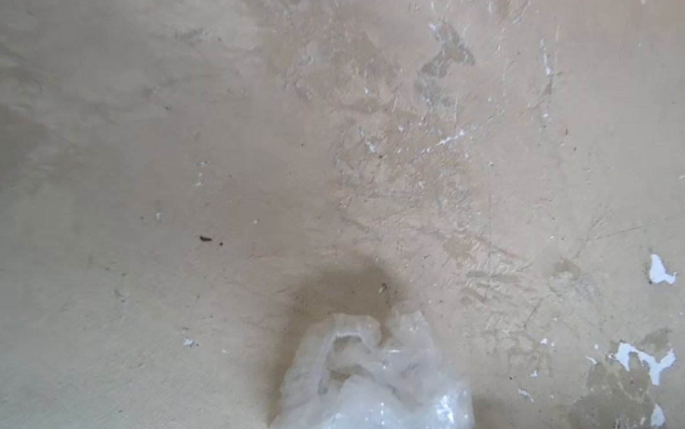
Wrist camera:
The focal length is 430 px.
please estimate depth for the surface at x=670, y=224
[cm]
31.1 cm from the camera.

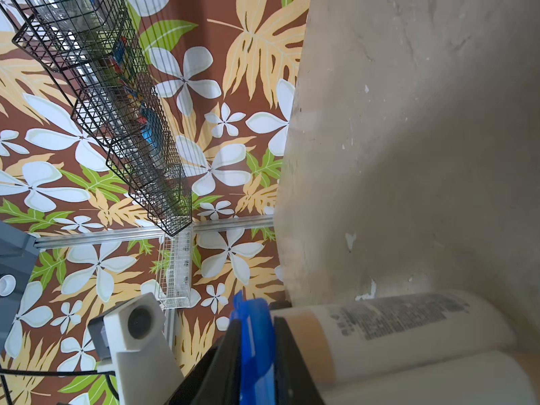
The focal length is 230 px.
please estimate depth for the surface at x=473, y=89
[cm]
13.9 cm from the camera.

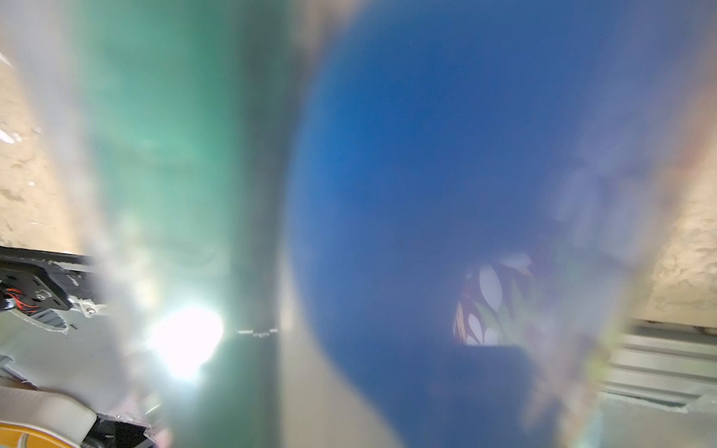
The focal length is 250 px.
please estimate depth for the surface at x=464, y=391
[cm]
22.4 cm from the camera.

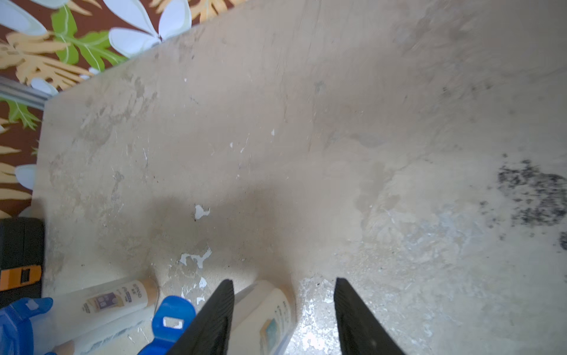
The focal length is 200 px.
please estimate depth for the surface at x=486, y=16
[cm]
21.4 cm from the camera.

